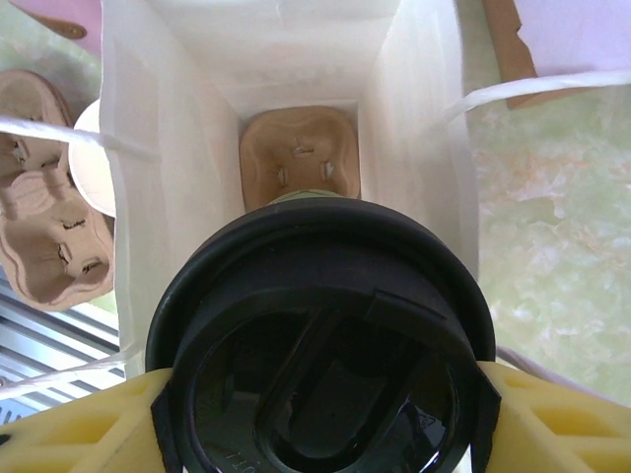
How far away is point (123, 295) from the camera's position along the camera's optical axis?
0.140 meters

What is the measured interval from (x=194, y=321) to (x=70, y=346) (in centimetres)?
41.2

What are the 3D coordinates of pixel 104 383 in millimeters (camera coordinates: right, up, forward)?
(-226, -155, 402)

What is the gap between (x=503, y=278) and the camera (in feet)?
1.293

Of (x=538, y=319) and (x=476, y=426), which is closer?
(x=476, y=426)

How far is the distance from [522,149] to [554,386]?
0.365 meters

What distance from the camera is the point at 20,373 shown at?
0.406 m

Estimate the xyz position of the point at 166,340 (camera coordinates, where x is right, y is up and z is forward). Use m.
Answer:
(-0.037, -0.025, 0.093)

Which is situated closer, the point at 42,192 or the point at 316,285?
the point at 316,285

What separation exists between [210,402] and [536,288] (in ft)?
1.308

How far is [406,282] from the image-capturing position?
8.0 centimetres

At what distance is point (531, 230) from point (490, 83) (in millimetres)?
154

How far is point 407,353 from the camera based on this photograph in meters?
0.081

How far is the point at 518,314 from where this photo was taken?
39.6 centimetres

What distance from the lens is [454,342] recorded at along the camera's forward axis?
0.077 metres

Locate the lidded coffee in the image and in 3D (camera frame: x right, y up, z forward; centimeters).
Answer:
[320,336], at (0.1, -2.0, 7.9)

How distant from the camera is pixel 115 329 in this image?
0.402m

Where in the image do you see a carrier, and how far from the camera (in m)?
[301, 159], 0.338 m

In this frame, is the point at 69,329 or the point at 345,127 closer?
the point at 345,127
